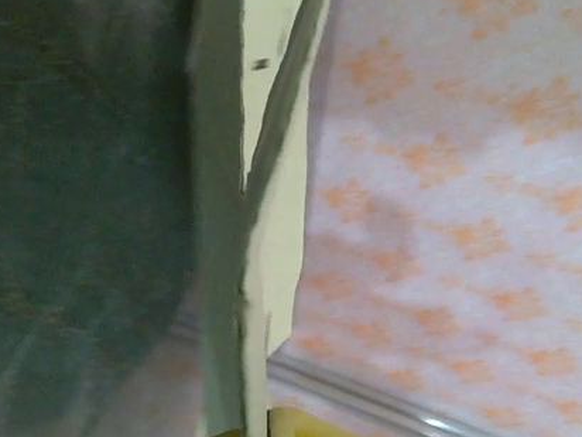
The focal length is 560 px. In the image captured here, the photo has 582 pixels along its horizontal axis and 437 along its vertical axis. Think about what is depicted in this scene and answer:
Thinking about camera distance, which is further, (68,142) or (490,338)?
(490,338)

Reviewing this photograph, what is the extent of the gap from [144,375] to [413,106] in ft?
0.98

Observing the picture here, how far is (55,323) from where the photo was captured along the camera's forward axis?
0.17 meters

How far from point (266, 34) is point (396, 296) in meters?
0.42

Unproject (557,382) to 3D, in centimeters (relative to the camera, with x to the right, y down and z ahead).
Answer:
(29.4, 18.2, 62.6)

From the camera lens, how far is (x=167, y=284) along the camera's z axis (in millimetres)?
249

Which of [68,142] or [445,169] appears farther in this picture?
[445,169]

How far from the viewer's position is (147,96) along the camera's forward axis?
7.08 inches

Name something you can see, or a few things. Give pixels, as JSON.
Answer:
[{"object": "card", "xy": [247, 178]}]

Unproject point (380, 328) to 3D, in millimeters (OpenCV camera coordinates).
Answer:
(107, 133, 674)

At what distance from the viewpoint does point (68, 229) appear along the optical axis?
6.27 inches

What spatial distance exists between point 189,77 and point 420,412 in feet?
2.21

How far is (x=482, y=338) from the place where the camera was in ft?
2.03

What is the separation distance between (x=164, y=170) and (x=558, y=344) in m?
0.51

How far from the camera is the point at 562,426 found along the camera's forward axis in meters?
0.68

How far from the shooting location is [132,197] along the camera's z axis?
0.19 m

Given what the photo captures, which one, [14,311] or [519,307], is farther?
[519,307]

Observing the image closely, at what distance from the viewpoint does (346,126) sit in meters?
0.48
